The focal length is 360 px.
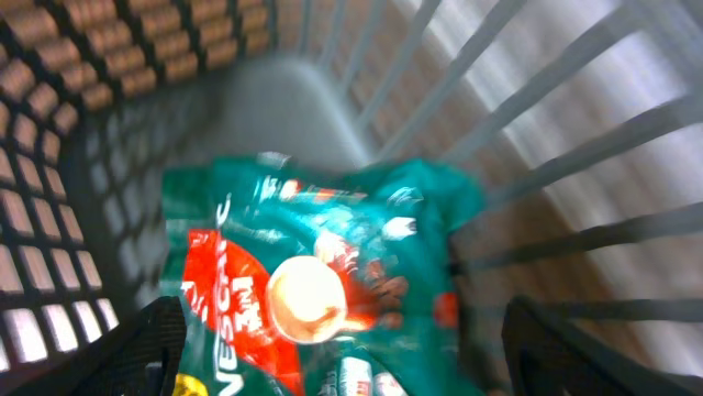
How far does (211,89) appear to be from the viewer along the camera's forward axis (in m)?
0.313

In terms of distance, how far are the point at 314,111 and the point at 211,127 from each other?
9.0cm

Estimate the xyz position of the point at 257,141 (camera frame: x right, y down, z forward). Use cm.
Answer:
(-7.7, -4.7, 30.4)

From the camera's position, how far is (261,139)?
304mm

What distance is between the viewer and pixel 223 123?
0.306m

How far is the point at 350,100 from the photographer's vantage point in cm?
31.4

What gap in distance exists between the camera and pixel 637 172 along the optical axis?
0.471 ft

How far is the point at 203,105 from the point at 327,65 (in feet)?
0.374

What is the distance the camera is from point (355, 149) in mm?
315

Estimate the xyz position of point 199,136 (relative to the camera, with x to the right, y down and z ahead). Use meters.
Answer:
(-0.127, -0.051, 0.304)

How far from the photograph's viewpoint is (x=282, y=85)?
0.320 metres

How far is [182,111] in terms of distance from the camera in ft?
1.009

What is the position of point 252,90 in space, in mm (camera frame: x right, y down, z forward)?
(-85, -93, 315)

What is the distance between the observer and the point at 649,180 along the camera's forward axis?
0.463ft
